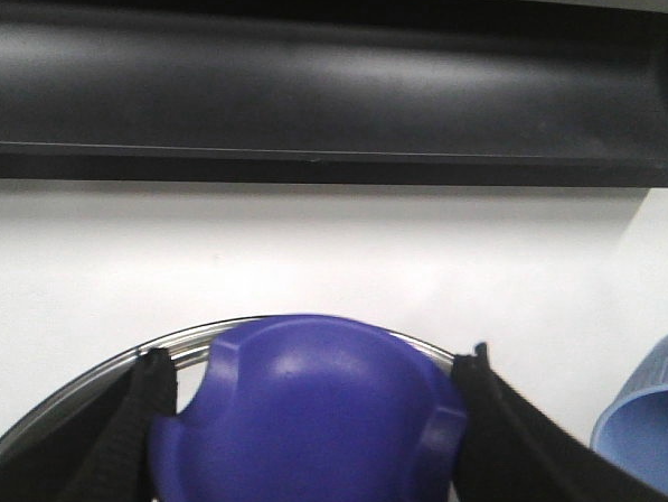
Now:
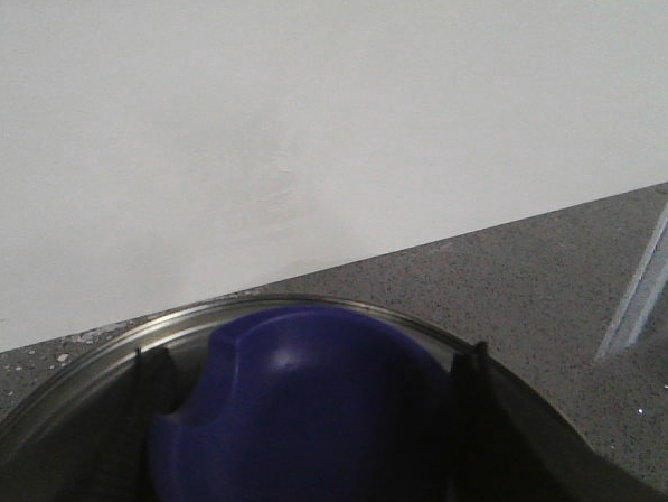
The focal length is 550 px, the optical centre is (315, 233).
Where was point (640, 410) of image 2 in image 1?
out of view
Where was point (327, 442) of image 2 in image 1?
moved
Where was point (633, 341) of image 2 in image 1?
out of view
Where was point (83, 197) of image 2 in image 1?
hidden
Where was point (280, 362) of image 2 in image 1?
moved
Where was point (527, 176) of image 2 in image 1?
out of view
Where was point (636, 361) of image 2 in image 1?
out of view
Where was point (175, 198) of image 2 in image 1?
hidden
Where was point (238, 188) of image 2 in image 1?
hidden
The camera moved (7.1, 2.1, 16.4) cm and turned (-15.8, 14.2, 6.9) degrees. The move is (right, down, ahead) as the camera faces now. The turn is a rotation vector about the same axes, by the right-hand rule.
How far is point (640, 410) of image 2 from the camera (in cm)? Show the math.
Match in image 1: out of view, so can't triangulate
Depth ~ 35.8 cm
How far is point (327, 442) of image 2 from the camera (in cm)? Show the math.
Match in image 1: it moved, so can't triangulate
Depth ~ 10.6 cm
